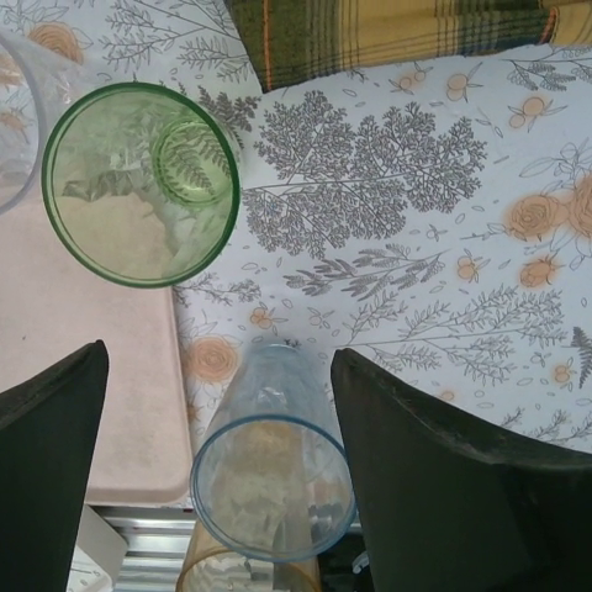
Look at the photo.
What's the fingertip-to-target distance if the target is the plaid cloth at 297,40 in centimetres?
=> The fingertips are 18.9 centimetres from the plaid cloth at 297,40.
